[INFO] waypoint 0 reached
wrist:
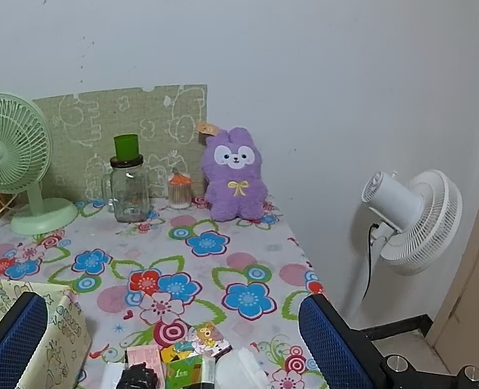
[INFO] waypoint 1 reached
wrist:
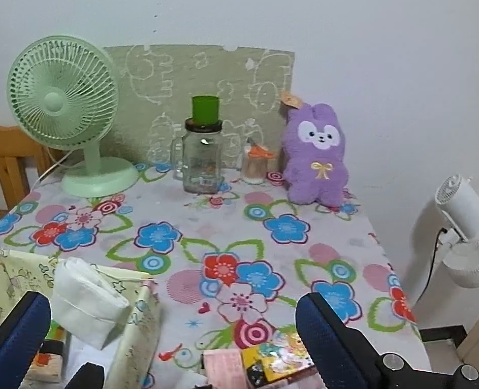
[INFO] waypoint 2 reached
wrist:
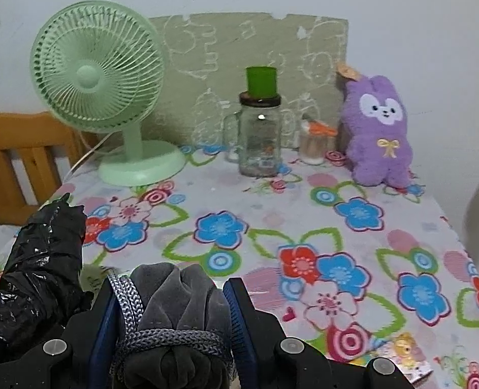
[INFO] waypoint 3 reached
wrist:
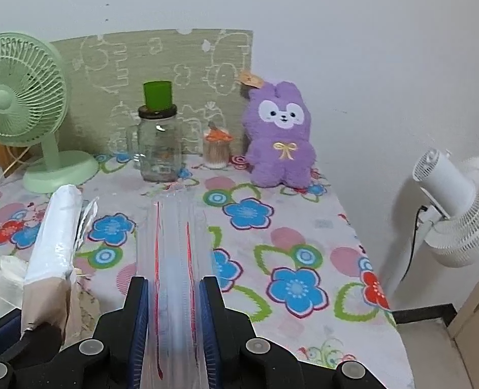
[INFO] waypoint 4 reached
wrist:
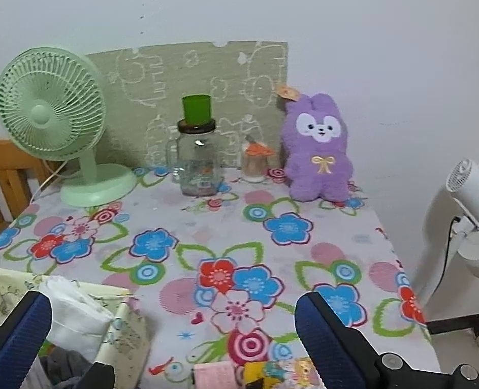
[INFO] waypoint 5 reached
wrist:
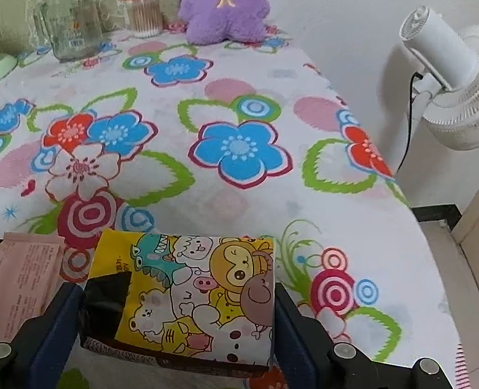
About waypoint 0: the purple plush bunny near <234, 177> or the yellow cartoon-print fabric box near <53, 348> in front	the yellow cartoon-print fabric box
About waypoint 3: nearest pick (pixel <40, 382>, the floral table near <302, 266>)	pixel <40, 382>
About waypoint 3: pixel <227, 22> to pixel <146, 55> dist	0.19 meters
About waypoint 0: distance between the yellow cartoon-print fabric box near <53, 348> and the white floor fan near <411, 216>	0.79 meters
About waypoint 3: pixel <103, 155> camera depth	0.68 meters
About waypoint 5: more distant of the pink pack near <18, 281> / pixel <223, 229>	pixel <223, 229>
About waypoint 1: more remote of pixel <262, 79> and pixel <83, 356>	pixel <262, 79>
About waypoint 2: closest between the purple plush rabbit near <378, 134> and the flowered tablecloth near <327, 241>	the flowered tablecloth
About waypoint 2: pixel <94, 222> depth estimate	0.44 meters
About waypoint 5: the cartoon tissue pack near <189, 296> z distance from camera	0.10 meters
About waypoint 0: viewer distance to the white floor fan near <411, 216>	0.71 meters
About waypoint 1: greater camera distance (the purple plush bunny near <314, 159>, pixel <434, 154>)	pixel <434, 154>
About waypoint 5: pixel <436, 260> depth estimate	1.04 meters
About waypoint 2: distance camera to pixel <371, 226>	0.44 meters
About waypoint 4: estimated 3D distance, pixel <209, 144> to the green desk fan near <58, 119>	0.27 meters
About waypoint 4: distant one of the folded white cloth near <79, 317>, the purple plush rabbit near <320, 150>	the purple plush rabbit
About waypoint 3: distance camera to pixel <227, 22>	0.58 meters
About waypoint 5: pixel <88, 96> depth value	0.32 meters
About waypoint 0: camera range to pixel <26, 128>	0.47 meters
